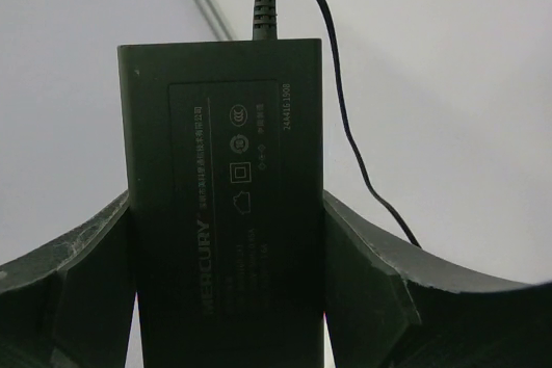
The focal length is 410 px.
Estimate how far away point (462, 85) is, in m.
0.50
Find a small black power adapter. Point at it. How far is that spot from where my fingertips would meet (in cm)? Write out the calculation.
Where the fingertips would meet: pixel (228, 198), depth ~ 14.9 cm
Small black power adapter: pixel (222, 114), depth ~ 11.3 cm
Ahead = object depth - fingertip depth = 11.3 - 14.9 = -3.6 cm
Right of the fingertips ~ -0.1 cm
Down from the fingertips ~ -2.8 cm
Straight-line distance = sqrt(ahead**2 + right**2 + down**2) = sqrt((-3.6)**2 + (-0.1)**2 + (-2.8)**2) = 4.6 cm
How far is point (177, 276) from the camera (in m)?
0.12
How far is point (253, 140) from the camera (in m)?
0.12
